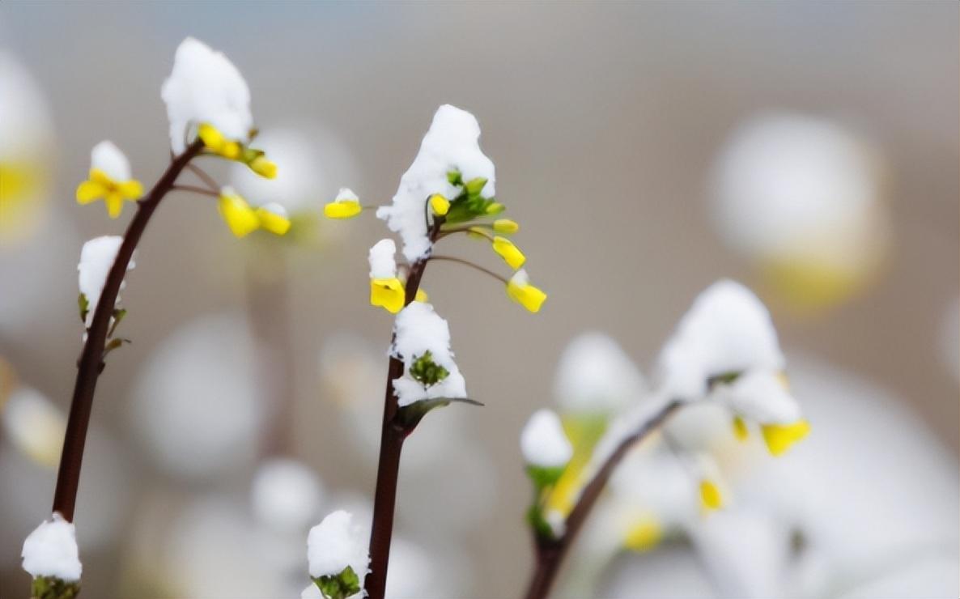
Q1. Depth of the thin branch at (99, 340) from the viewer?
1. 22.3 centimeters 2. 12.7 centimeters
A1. 1.

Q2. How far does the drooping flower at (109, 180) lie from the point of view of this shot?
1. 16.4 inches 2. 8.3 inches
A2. 2.

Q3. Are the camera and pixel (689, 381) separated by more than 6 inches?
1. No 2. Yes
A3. 2.

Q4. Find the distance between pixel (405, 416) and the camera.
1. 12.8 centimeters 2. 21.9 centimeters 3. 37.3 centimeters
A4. 2.

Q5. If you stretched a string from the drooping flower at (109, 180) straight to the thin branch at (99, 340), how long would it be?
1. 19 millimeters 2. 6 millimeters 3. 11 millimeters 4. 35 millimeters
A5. 4.

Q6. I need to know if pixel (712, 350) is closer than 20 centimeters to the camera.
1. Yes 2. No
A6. 2.

